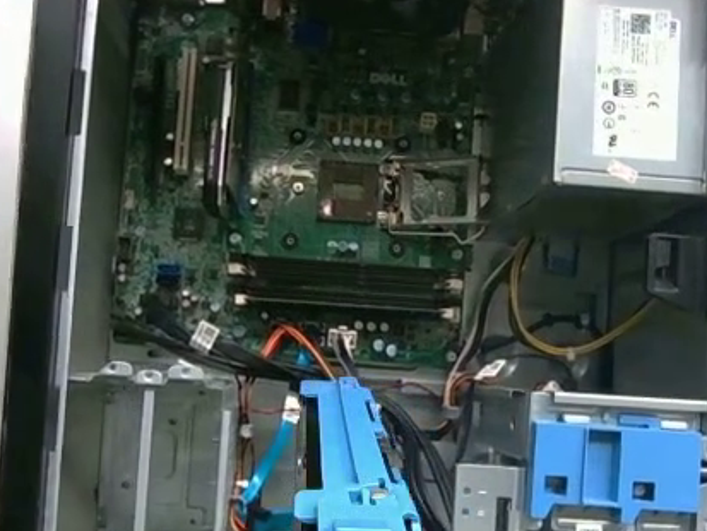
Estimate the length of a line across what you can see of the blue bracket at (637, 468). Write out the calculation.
Real span ≈ 8.2 cm
Edges: (530, 463), (700, 472)
Span in the image = √((700 − 530)² + (472 − 463)²) = 170 px
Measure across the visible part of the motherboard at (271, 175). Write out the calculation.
Real span ≈ 24.9 cm
Edges: (127, 160), (486, 198)
Span in the image = √((486 − 127)² + (198 − 160)²) = 361 px
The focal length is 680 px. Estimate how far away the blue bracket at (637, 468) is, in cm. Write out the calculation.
Distance from the camera = focal length × real span / span in the image = 680 × 8.2 / 170 = 32.8 cm
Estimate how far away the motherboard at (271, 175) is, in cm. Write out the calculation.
Distance from the camera = focal length × real span / span in the image = 680 × 24.9 / 361 = 46.9 cm
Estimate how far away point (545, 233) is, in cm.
45.4
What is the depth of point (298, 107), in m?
0.478
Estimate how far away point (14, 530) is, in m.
0.313
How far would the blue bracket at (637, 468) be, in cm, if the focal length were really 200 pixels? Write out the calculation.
Distance from the camera = focal length × real span / span in the image = 200 × 8.2 / 170 = 9.6 cm
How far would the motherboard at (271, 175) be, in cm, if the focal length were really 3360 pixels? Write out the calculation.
Distance from the camera = focal length × real span / span in the image = 3360 × 24.9 / 361 = 231.8 cm
